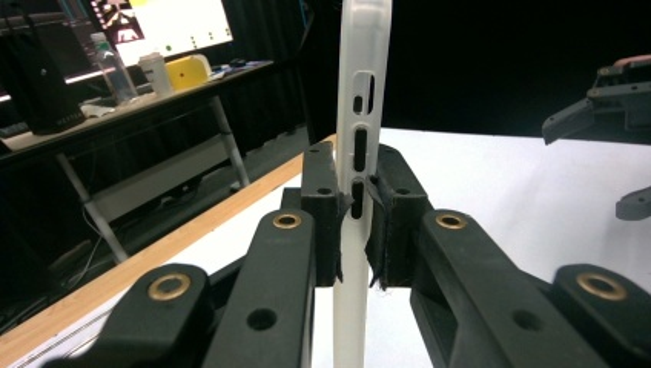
[INFO] the spot at pixel (x=263, y=166) distance from lens: 221.6 centimeters
[INFO] the spot at pixel (x=310, y=172) distance from lens: 9.7 centimeters
[INFO] the spot at pixel (x=132, y=220) distance from lens: 185.5 centimeters
[INFO] the spot at pixel (x=492, y=312) distance from lens: 5.2 centimeters
[INFO] the spot at pixel (x=36, y=241) distance from lens: 150.9 centimeters
[INFO] the spot at pixel (x=559, y=301) distance from lens: 6.1 centimeters
[INFO] camera range to the spot at pixel (x=16, y=101): 93.7 centimeters
[INFO] the spot at pixel (x=36, y=241) → the spot at pixel (x=559, y=301) length: 200.4 centimeters
